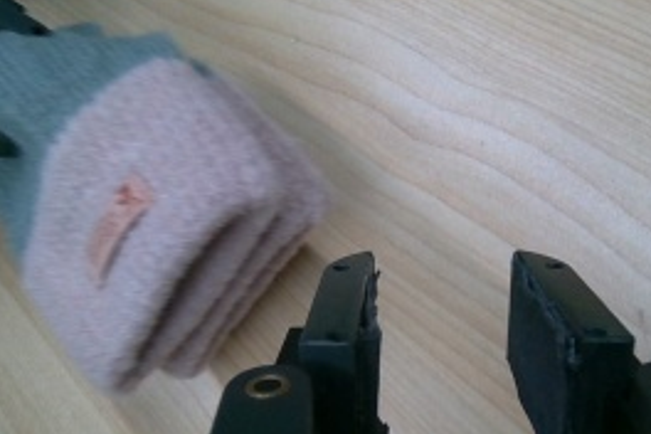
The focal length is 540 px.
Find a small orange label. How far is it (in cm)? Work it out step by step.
Position in the image: (131, 198)
Opposite edges: (92, 265), (143, 181)
Size in the image = sqrt((143 - 92)**2 + (265 - 181)**2) = 98 px
Actual size ~ 2.6 cm
Distance from the camera = focal length * actual size / size in the image = 540 * 2.6 / 98 = 14.3 cm
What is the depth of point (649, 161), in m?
0.169
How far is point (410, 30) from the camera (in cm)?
20.4
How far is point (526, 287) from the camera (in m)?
0.090
